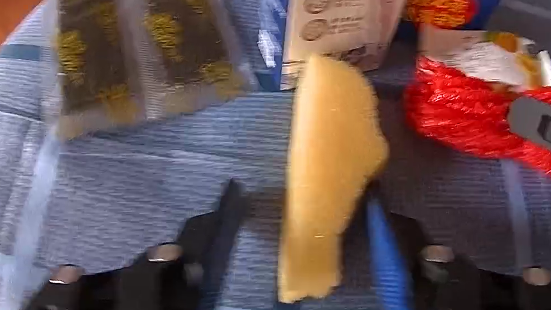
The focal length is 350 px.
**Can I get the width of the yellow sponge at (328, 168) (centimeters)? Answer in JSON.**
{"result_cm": 2.6}

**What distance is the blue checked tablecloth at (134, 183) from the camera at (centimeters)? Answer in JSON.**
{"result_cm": 12.0}

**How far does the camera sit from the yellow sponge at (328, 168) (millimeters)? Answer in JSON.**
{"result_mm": 107}

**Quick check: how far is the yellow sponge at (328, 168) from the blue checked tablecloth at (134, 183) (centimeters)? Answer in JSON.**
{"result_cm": 7.5}

